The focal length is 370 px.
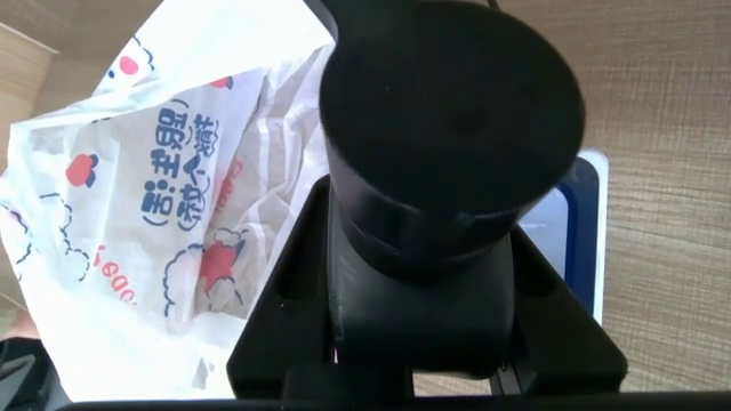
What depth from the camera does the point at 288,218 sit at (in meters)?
0.310

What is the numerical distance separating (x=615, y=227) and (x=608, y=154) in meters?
0.043

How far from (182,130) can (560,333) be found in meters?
0.337

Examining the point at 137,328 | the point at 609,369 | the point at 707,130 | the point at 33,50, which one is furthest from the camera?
the point at 33,50

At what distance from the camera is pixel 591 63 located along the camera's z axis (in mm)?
227

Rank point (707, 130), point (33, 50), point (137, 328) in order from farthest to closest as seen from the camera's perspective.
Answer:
point (33, 50) > point (137, 328) > point (707, 130)

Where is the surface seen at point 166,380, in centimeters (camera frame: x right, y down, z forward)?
(-14.5, 13.2, 27.4)

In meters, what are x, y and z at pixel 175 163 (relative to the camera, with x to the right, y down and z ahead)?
(-0.165, -0.036, 0.328)

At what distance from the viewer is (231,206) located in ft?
1.103

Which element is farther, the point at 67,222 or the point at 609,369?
the point at 67,222

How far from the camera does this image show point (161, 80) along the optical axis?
29.8 centimetres

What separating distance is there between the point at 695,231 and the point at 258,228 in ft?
0.955

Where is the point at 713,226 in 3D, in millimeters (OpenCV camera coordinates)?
(176, 11, 181)

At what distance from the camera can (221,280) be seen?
0.323m

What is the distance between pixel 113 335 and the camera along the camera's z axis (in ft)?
0.868

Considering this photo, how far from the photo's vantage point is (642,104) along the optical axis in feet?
0.688

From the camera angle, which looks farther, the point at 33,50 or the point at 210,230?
the point at 33,50

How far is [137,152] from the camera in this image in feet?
1.050

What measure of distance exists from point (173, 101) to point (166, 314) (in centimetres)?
18.5

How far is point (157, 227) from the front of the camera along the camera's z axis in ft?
1.060

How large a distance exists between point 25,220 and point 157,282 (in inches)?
3.92

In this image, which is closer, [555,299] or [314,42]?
[555,299]

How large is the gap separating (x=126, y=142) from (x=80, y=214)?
0.070 metres
